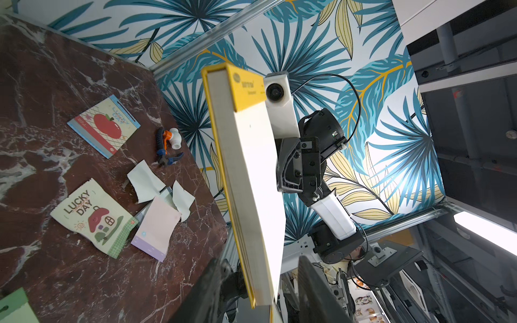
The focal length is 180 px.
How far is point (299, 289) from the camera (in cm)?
8.7
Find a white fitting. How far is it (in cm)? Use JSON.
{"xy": [175, 140], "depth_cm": 63.6}
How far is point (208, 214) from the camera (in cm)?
71.5
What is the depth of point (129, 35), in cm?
55.0
